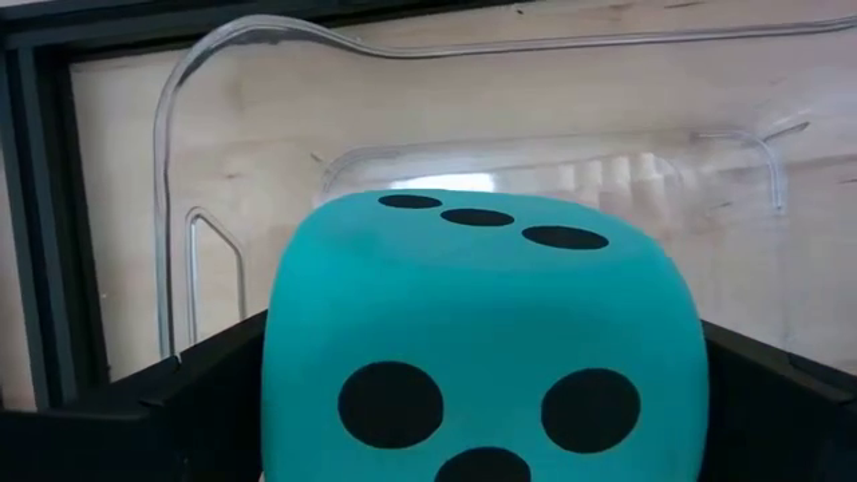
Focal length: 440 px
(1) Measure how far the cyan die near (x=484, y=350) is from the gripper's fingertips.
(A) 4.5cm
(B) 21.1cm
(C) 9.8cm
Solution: (A) 4.5cm
